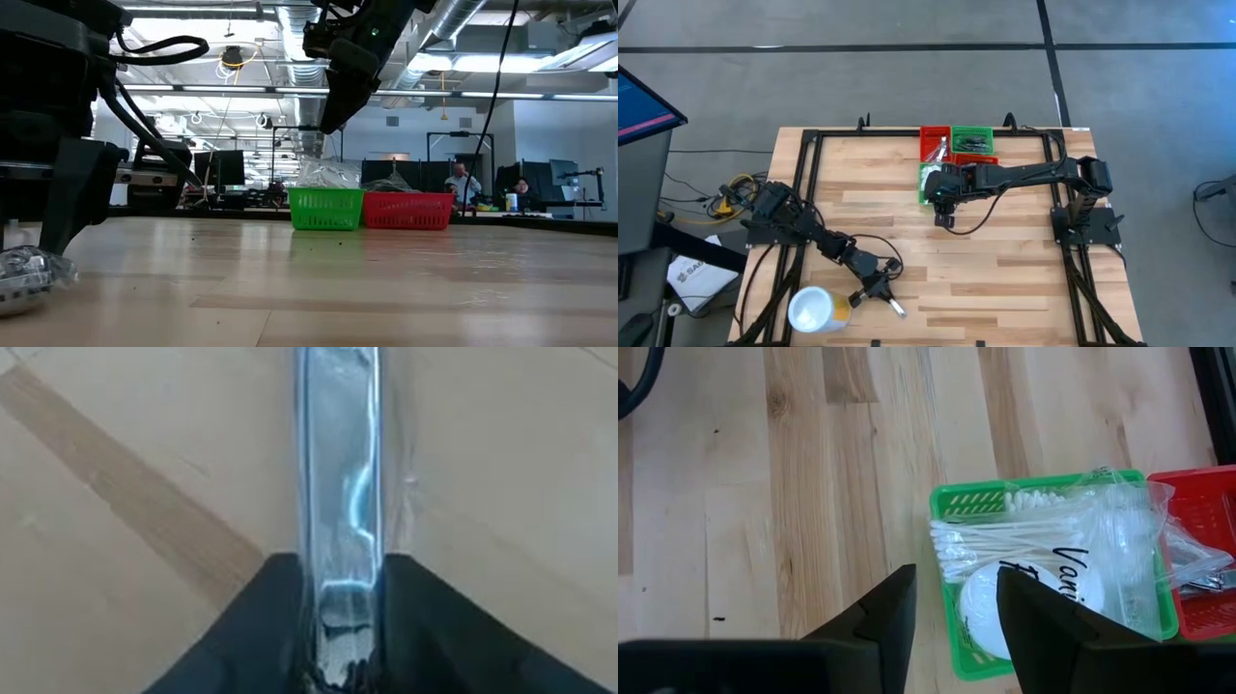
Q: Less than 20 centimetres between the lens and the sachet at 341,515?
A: yes
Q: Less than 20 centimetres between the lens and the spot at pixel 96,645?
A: yes
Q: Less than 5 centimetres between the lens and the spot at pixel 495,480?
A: no
